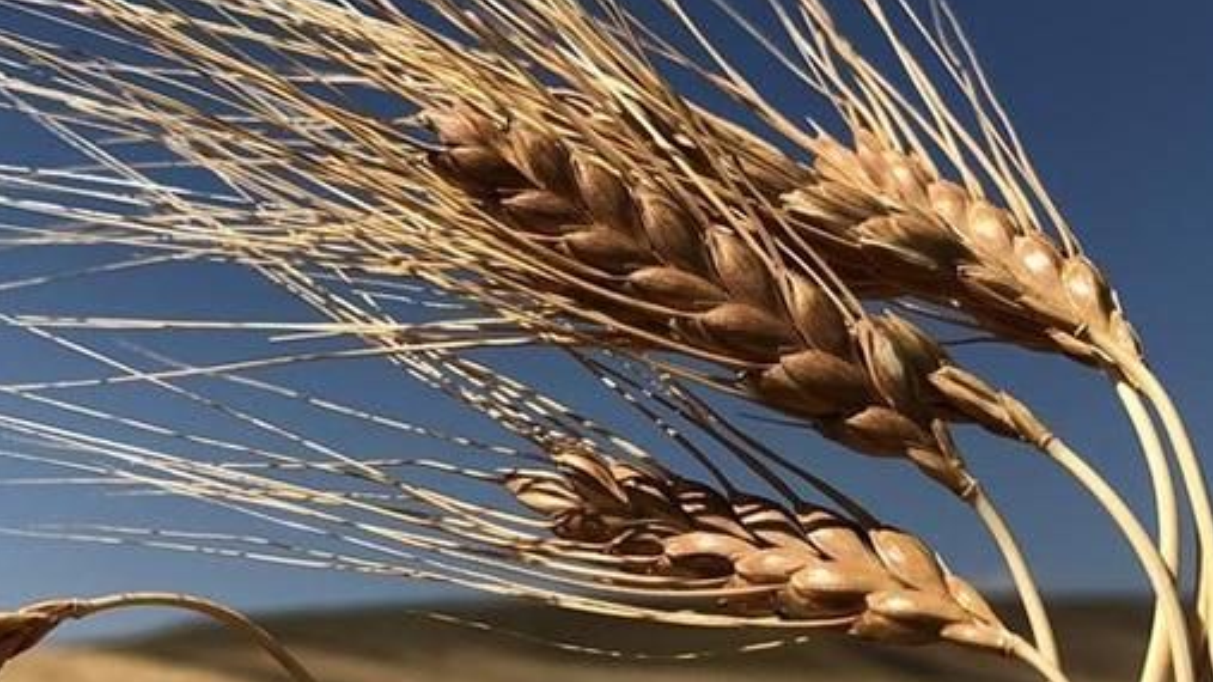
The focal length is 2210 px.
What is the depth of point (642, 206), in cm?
24.3
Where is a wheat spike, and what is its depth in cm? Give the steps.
Position in the image: (728, 300)
Edges: (436, 128), (1044, 439)
Size in pixels = sqrt((1044 - 436)^2 + (439 - 128)^2) = 683 px
Physical size ≈ 7.3 cm
Distance from the camera = focal length * physical size / size in pixels = 2210 * 7.3 / 683 = 23.6 cm
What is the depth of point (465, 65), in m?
0.253
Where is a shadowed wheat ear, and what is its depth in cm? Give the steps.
Position in the image: (757, 553)
Edges: (508, 477), (1001, 625)
Size in pixels = sqrt((1001 - 508)^2 + (625 - 477)^2) = 515 px
Physical size ≈ 5.5 cm
Distance from the camera = focal length * physical size / size in pixels = 2210 * 5.5 / 515 = 23.6 cm
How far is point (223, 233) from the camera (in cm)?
26.3
